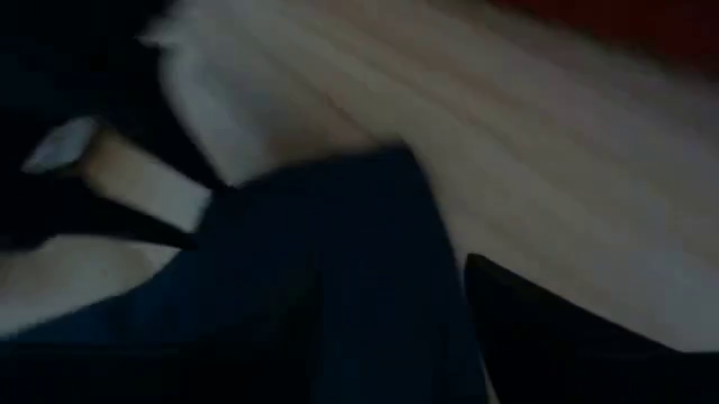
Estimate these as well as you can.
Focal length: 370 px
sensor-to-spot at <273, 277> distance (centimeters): 21.4
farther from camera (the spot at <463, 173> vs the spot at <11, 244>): spot at <463, 173>
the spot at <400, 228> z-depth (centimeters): 20.2
